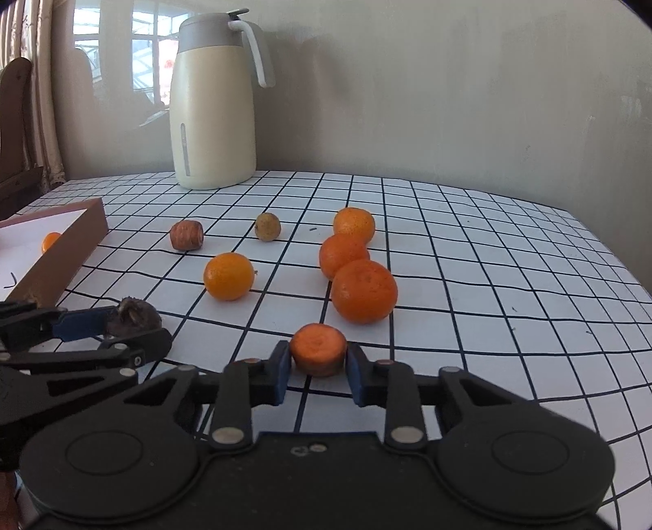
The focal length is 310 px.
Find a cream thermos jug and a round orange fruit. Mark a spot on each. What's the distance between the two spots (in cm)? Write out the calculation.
Cream thermos jug: pixel (211, 96), depth ~ 34.3 cm
Round orange fruit: pixel (363, 291), depth ~ 18.2 cm
Gap across the image ~ 30.7 cm
Depth gap = 34.3 - 18.2 = 16.1 cm
Total distance = sqrt(gap across the image**2 + depth gap**2) = sqrt(30.7**2 + 16.1**2) = 34.7 cm
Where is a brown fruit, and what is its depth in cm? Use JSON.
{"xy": [186, 234], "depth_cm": 25.9}
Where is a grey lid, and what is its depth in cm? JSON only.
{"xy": [204, 30], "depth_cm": 28.9}
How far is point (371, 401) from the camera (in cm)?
9.8
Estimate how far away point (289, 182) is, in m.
0.437
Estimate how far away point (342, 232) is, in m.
0.271
